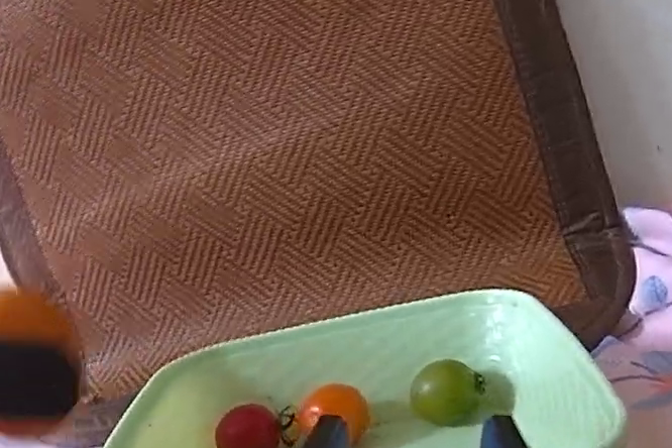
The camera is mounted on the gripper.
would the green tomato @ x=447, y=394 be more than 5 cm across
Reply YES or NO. NO.
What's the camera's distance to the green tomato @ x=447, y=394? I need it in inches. ~12.5 in.
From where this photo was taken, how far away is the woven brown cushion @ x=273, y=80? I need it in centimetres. ~41.8 cm.
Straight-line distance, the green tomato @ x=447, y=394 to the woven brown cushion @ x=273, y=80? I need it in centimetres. ~21.0 cm.
